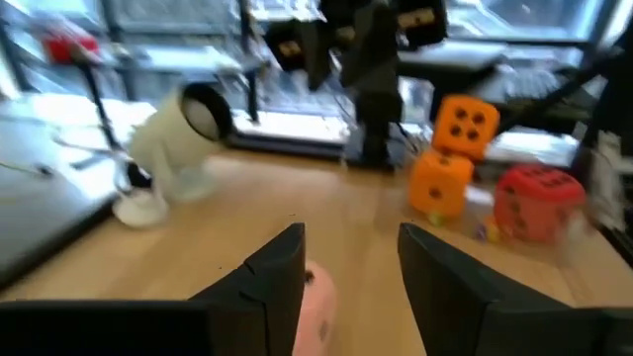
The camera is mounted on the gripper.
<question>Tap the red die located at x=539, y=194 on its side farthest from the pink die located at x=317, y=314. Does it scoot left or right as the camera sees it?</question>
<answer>left</answer>
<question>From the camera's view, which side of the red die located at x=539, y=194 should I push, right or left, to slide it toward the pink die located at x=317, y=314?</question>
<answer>right</answer>
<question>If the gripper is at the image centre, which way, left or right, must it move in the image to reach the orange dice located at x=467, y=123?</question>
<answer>right</answer>
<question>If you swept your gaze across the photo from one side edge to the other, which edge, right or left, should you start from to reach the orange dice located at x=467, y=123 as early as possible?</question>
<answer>right</answer>
